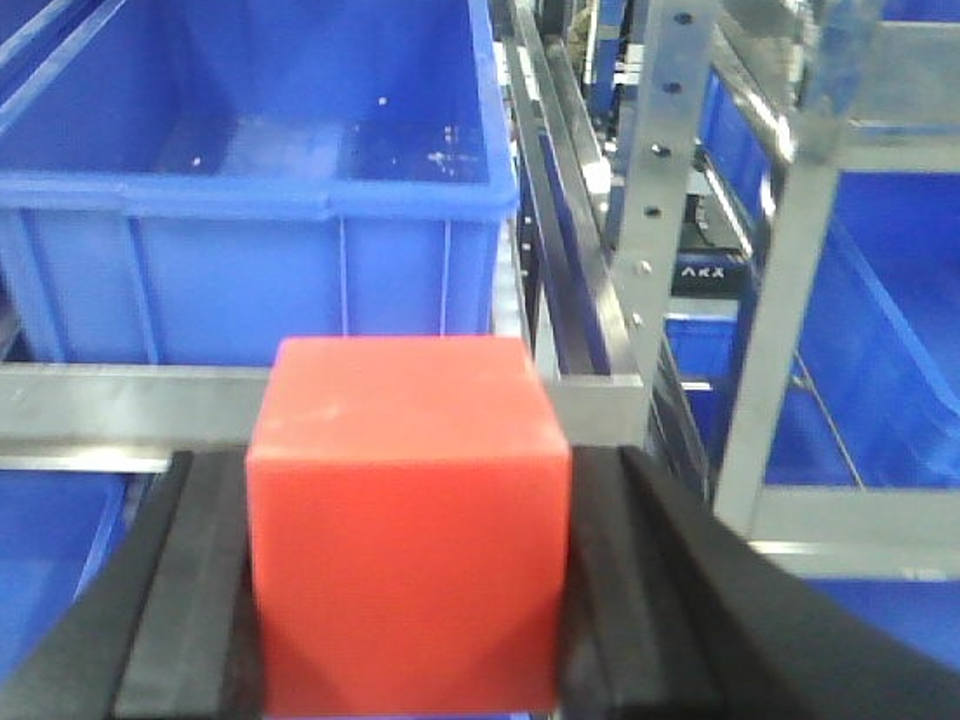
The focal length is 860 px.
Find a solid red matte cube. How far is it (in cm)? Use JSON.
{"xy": [409, 458], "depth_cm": 8.6}
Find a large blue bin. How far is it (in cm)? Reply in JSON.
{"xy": [258, 155], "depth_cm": 91.1}
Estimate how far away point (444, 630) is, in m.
0.096
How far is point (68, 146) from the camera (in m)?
0.677
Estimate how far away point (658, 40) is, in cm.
63.6
